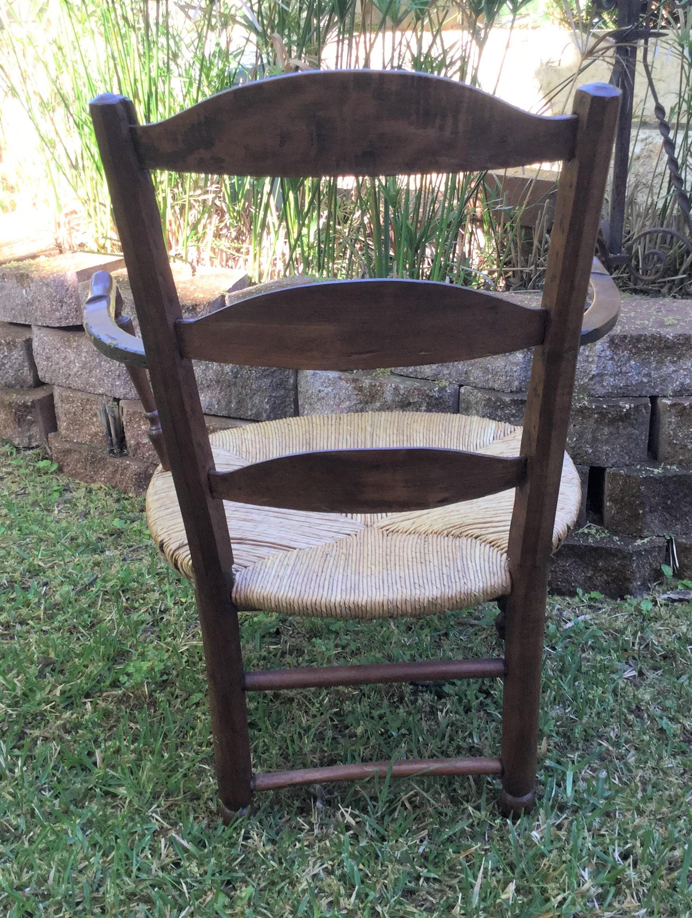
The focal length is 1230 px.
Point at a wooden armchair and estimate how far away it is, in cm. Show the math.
Pixel: (361, 467)
Edge pixels: (344, 71), (377, 770)
Size in pixels = sqrt((377 - 344)^2 + (770 - 71)^2) = 700 px
Actual size ≈ 82.9 cm
Distance = focal length * actual size / size in pixels = 1230 * 82.9 / 700 = 145.7 cm
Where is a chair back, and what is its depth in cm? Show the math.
Pixel: (359, 306)
Edge pixels: (102, 96), (561, 463)
Size in pixels = sqrt((561 - 102)^2 + (463 - 96)^2) = 588 px
Actual size ≈ 63.8 cm
Distance = focal length * actual size / size in pixels = 1230 * 63.8 / 588 = 133.5 cm
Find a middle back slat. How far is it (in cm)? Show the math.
Pixel: (361, 326)
Edge pixels: (179, 331), (545, 320)
Size in pixels = sqrt((545 - 179)^2 + (331 - 320)^2) = 366 px
Actual size ≈ 40.0 cm
Distance = focal length * actual size / size in pixels = 1230 * 40.0 / 366 = 134.4 cm
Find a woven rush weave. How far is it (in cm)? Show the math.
Pixel: (360, 540)
Edge pixels: (151, 529), (576, 514)
Size in pixels = sqrt((576 - 151)^2 + (529 - 514)^2) = 425 px
Actual size ≈ 58.1 cm
Distance = focal length * actual size / size in pixels = 1230 * 58.1 / 425 = 168.1 cm
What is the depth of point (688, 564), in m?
2.362
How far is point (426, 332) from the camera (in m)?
1.334
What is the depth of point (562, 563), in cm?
241.3
